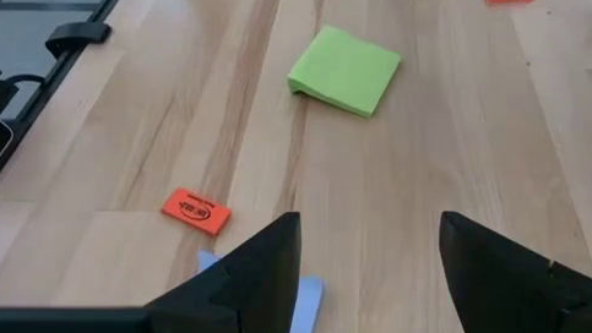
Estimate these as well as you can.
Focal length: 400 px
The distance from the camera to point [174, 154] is 31.4cm.
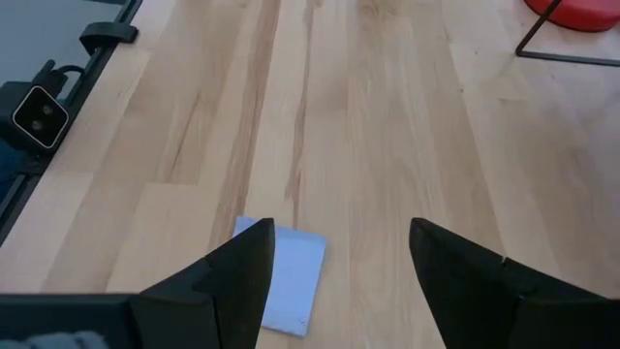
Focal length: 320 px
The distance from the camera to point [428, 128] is 34.5cm.
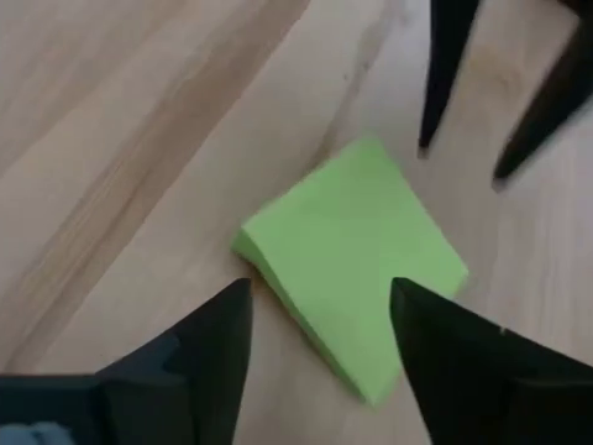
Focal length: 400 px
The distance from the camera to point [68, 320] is 12.1cm.
